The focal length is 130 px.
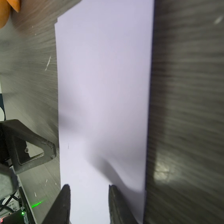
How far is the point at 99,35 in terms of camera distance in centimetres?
8.2

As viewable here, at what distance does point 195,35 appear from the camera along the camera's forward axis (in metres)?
0.054

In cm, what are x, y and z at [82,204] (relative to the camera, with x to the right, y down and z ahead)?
(-3.0, 8.7, 12.7)

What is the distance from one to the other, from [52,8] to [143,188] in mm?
149

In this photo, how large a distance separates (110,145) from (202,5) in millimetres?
74

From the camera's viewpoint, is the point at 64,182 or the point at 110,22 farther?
the point at 64,182

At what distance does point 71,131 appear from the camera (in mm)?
122

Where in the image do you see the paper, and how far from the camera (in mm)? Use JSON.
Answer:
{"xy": [103, 77], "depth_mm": 85}

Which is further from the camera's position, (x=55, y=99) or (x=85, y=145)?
(x=55, y=99)

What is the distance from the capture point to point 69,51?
104 millimetres

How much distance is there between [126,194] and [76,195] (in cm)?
7.5

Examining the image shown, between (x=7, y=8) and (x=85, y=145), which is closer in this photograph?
(x=85, y=145)

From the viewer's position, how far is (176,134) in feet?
0.206

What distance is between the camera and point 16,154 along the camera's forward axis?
5.89 inches

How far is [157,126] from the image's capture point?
0.068 m

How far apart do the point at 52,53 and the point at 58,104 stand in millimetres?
47

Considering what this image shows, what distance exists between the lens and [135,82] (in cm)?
7.2

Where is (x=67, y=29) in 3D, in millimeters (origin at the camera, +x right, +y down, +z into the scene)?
(-36, -61, 102)
